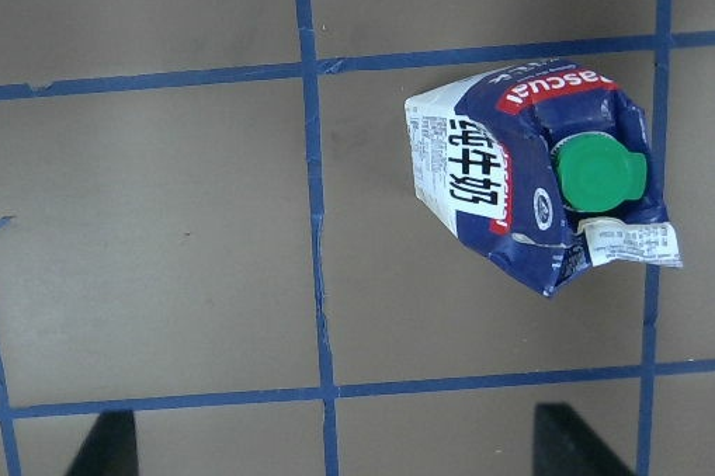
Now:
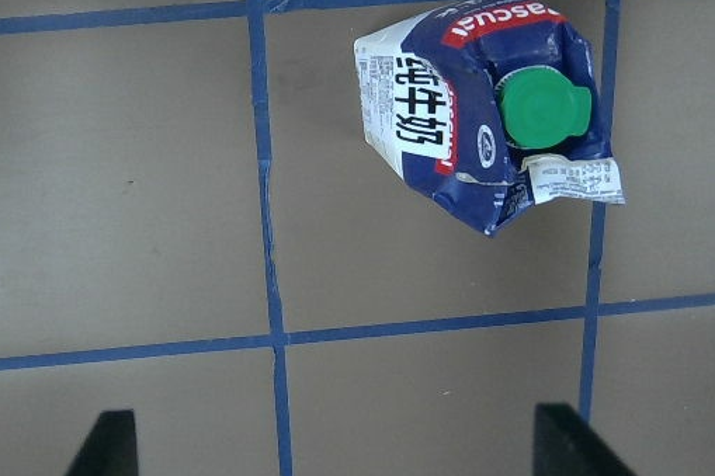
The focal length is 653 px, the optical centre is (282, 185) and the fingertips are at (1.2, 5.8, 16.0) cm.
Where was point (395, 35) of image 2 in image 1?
[448, 97]
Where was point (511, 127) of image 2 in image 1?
[567, 191]
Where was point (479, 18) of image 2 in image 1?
[533, 86]
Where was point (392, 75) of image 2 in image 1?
[445, 135]
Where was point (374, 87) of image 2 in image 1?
[426, 146]
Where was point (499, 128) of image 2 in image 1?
[556, 192]
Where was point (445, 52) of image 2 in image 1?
[501, 118]
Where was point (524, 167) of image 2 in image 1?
[580, 229]
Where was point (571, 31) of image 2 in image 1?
[624, 98]
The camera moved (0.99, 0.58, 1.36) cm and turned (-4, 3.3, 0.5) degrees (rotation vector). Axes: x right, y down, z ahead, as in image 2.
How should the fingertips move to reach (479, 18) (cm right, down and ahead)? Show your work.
Match in image 1: (533, 86)
Lens distortion: small
With the camera's turn undone = (533, 86) rotated by (4, -3.3, -0.5) degrees = (493, 39)
Parallax in y = 39 - 18 = 21 px
Pixels from centre = 39 - 185 = -146 px
Depth = (focal length × move down - pixels from centre × move ahead) / parallax = (653 × 0.58 - (-146) × 1.36) / 21 = (378.74 - (-198.56)) / 21 = 577.3 / 21 = 27.5 cm
Right of the camera = (x - centre x) × depth / focal length = (479 - 282) × 27.5 / 653 = 8.3 cm
Down from the camera = (y - centre y) × depth / focal length = (18 - 185) × 27.5 / 653 = -7.0 cm
Offset = (right, down, depth) - fingertips = (8.3, -7.0, 27.5) - (1.2, 5.8, 16.0) = (7.1, -12.8, 11.5) cm
Between the fingers? no
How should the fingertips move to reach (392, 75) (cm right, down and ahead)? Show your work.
Match in image 1: (445, 135)
Lens distortion: small
With the camera's turn undone = (445, 135) rotated by (4, -3.3, -0.5) degrees = (406, 88)
Parallax in x = 406 - 392 = 14 px
Pixels from centre = 406 - 282 = 124 px
Depth = (focal length × move right - pixels from centre × move ahead) / parallax = (653 × 0.99 - 124 × 1.36) / 14 = (646.47 - 168.64) / 14 = 477.83 / 14 = 34.1 cm
Right of the camera = (x - centre x) × depth / focal length = (392 - 282) × 34.1 / 653 = 5.7 cm
Down from the camera = (y - centre y) × depth / focal length = (75 - 185) × 34.1 / 653 = -5.7 cm
Offset = (right, down, depth) - fingertips = (5.7, -5.7, 34.1) - (1.2, 5.8, 16.0) = (4.5, -11.5, 18.1) cm
Between the fingers? no
